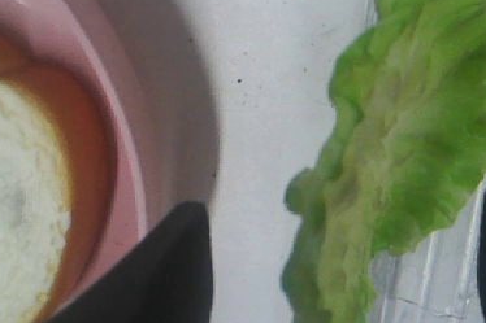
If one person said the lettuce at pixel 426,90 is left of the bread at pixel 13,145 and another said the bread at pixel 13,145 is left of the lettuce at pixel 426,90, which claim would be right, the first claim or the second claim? The second claim.
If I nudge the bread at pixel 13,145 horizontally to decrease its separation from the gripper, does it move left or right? Right.
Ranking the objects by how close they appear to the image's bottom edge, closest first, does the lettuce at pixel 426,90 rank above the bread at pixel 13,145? No.
